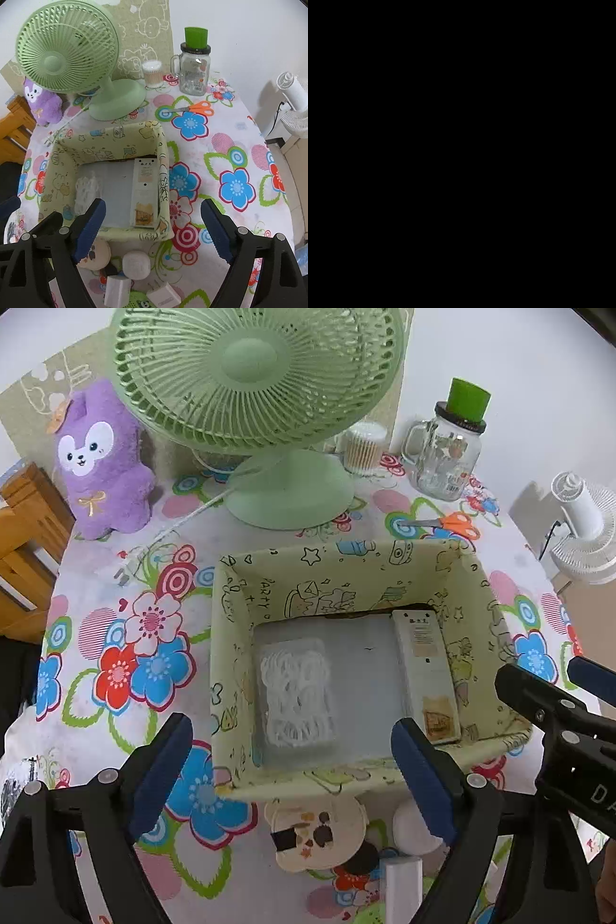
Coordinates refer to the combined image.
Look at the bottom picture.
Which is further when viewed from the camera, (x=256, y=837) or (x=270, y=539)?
(x=270, y=539)

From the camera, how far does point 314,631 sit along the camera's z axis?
26.7cm

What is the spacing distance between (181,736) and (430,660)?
209 mm

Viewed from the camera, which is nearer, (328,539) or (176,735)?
(176,735)

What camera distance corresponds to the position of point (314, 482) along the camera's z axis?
1.170 feet

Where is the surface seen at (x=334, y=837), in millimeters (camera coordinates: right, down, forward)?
(23, 171, 178)

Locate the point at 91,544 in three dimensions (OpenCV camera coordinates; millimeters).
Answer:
(-318, -113, 335)

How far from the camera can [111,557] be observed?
322 mm

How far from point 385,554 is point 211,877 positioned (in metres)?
0.30

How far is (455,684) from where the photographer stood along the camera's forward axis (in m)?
0.23

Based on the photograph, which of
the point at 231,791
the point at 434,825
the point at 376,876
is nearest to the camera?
the point at 434,825

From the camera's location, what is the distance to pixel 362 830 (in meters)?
0.18

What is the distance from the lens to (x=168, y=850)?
17.0cm

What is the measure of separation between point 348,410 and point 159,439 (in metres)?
0.30

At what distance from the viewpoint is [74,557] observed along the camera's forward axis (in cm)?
32.4

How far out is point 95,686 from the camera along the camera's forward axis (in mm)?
240

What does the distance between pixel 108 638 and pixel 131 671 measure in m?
0.05

